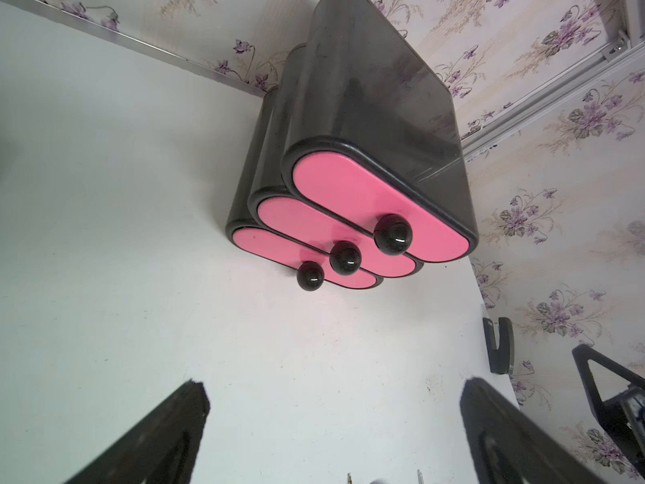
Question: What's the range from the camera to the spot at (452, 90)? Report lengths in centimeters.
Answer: 52.9

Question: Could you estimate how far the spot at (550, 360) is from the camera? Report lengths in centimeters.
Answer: 56.8

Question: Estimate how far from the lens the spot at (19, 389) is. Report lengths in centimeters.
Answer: 18.4

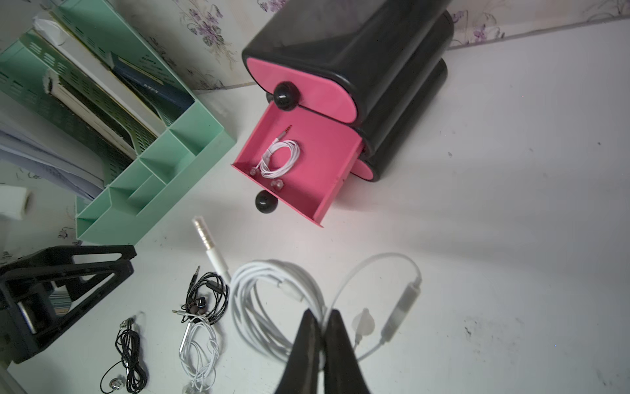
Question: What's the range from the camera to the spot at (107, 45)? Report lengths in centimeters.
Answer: 50.3

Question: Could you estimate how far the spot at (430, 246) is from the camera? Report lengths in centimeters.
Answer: 27.7

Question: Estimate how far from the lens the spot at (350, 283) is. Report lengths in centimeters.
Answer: 29.2

